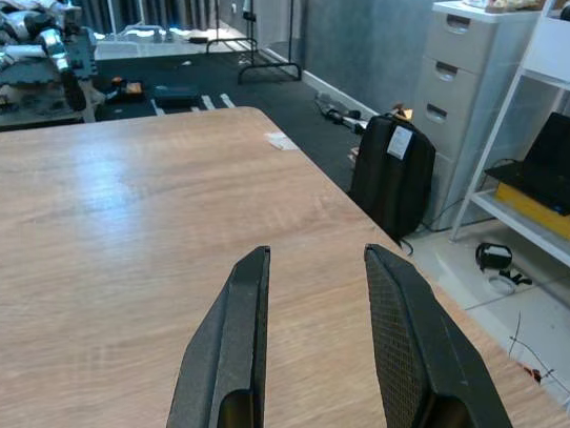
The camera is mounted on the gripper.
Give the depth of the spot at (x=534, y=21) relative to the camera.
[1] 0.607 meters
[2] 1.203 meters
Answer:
2
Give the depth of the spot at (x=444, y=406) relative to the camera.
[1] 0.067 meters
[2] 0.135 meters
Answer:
1
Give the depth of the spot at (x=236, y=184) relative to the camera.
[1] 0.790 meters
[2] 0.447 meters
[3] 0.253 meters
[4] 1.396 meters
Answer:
2
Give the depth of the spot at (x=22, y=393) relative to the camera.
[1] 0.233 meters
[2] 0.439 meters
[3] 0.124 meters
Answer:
1
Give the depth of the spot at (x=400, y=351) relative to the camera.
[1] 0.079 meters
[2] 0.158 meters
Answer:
1
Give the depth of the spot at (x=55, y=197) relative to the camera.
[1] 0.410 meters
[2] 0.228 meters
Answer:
1
